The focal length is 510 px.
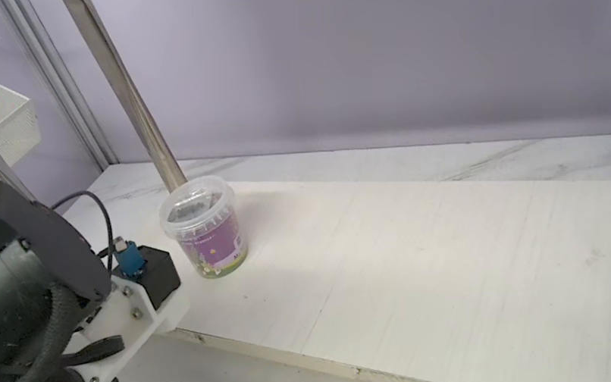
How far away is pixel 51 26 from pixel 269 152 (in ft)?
1.292

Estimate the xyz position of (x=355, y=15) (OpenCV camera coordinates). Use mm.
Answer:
(54, -182, 634)

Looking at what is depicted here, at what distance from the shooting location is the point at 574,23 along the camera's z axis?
1.823 ft

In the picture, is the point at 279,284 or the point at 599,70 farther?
the point at 599,70

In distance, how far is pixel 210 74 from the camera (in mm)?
761

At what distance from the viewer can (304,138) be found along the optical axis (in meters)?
0.759

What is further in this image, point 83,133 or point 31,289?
point 83,133

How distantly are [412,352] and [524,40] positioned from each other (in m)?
0.376

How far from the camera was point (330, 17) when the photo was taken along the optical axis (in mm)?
646

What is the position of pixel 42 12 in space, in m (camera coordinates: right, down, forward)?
(-0.414, -0.254, 0.820)

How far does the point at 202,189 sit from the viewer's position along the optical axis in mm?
470

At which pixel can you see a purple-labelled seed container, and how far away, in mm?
(204, 224), 424 mm

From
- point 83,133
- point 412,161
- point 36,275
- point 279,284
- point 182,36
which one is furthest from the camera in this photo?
point 83,133

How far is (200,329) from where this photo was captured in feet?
1.360

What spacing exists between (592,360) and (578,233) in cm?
10.5

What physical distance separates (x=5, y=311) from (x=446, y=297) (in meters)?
0.283

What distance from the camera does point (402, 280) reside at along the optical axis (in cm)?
39.3

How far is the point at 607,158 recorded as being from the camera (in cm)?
53.5
